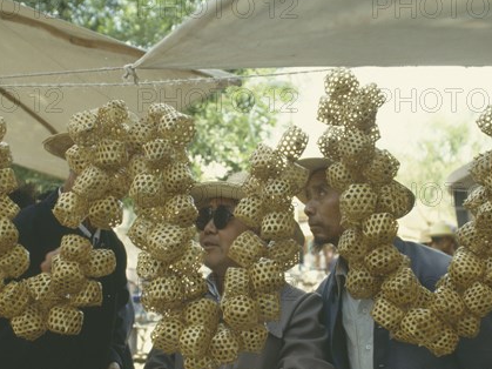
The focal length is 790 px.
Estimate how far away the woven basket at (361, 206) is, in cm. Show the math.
Edges: (358, 183), (358, 225)
Real size ≈ 11.8 cm
Size in the image = 225 - 183 = 42 px
Distance from the camera = focal length · real size / size in the image = 790 · 11.8 / 42 = 222.0 cm
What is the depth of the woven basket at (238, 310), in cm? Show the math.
Edges: (221, 313), (258, 313)
Real size ≈ 10.2 cm
Size in the image = 258 - 221 = 37 px
Distance from the camera = focal length · real size / size in the image = 790 · 10.2 / 37 = 217.8 cm
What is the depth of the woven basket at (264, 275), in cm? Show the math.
Edges: (266, 258), (266, 292)
Real size ≈ 9.7 cm
Size in the image = 292 - 258 = 34 px
Distance from the camera = focal length · real size / size in the image = 790 · 9.7 / 34 = 225.4 cm
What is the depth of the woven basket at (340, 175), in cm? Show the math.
Edges: (329, 166), (348, 187)
Real size ≈ 8.1 cm
Size in the image = √((348 - 329)² + (187 - 166)²) = 28 px
Distance from the camera = focal length · real size / size in the image = 790 · 8.1 / 28 = 228.5 cm
